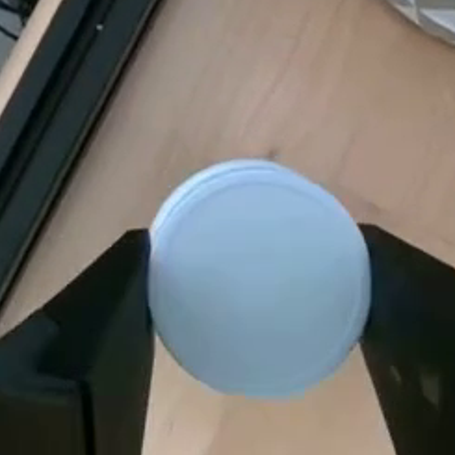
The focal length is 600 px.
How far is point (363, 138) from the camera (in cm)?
16.0
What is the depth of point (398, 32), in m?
0.162
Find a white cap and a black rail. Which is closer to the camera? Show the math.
White cap: at (262, 279), depth ~ 9.1 cm
Black rail: at (73, 43), depth ~ 14.6 cm
Depths: 9.1 < 14.6
Closer: white cap
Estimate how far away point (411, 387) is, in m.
0.080
